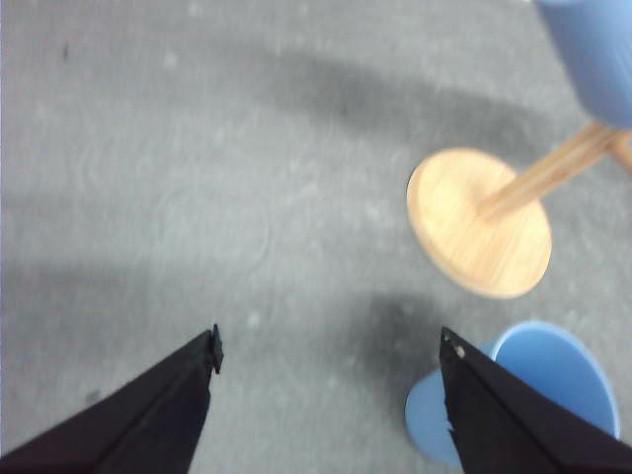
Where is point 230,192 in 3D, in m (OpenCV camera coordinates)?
(-0.077, -0.035, 0.350)

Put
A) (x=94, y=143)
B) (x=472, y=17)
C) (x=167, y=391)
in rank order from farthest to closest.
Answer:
(x=472, y=17) > (x=94, y=143) > (x=167, y=391)

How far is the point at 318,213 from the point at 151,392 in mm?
286

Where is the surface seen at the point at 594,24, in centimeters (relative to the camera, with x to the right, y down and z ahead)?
(11.6, -9.3, 19.6)

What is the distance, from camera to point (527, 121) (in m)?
0.53

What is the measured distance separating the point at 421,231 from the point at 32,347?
0.964 ft

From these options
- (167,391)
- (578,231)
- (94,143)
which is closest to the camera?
(167,391)

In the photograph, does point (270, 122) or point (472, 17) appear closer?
point (270, 122)

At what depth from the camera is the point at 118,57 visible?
0.37 metres

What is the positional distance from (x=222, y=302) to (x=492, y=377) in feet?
0.78

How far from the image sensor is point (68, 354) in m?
0.27

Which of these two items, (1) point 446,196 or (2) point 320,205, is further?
(1) point 446,196

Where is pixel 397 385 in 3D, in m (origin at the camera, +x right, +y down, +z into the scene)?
(0.050, 0.110, 0.330)

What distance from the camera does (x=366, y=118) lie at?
43.9 cm

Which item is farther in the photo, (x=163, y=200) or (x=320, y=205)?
(x=320, y=205)

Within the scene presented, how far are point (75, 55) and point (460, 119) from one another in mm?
368

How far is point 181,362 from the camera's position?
105 mm

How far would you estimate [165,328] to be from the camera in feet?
0.95

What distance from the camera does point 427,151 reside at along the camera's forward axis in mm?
449

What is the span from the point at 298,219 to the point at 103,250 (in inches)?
5.59

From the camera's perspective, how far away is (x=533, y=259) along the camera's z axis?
421mm

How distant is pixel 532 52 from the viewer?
1.984 feet

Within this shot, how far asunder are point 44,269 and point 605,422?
0.34 meters
